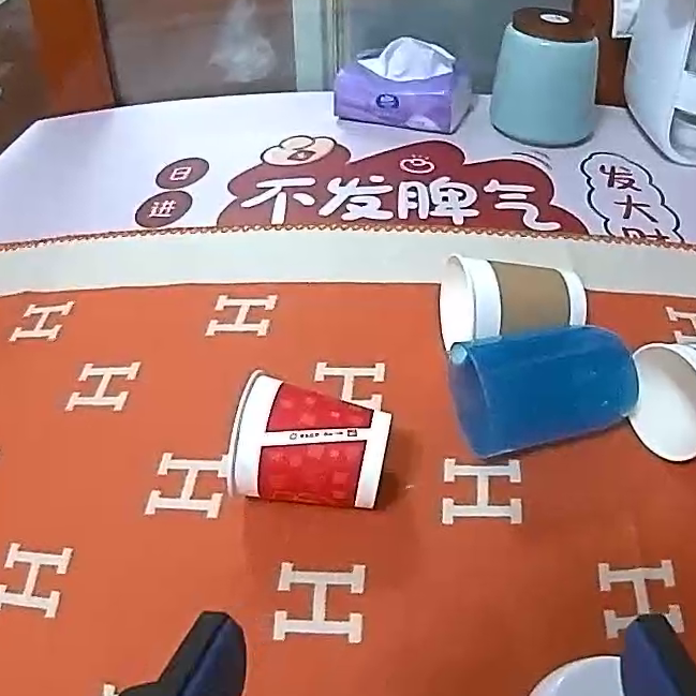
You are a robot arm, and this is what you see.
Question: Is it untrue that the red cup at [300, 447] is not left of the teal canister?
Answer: yes

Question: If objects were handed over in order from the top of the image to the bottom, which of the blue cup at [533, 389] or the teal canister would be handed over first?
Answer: the teal canister

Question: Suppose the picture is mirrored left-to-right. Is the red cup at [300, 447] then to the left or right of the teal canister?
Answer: right

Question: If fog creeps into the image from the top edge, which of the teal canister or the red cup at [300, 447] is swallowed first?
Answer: the teal canister

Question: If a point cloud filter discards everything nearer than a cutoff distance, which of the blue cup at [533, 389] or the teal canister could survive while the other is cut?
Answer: the teal canister

